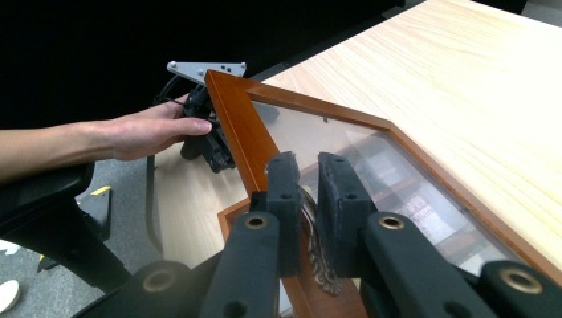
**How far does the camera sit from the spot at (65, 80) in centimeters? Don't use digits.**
Seventy-five centimetres.

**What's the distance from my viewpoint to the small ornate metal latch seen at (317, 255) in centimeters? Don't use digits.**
Ten centimetres.

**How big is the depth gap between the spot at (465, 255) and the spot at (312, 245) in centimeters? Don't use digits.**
Eleven centimetres.

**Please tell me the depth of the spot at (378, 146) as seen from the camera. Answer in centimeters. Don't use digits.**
Thirty centimetres.

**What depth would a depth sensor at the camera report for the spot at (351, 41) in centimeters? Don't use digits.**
Fifty-two centimetres.

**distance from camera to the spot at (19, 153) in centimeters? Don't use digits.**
Thirty-four centimetres.

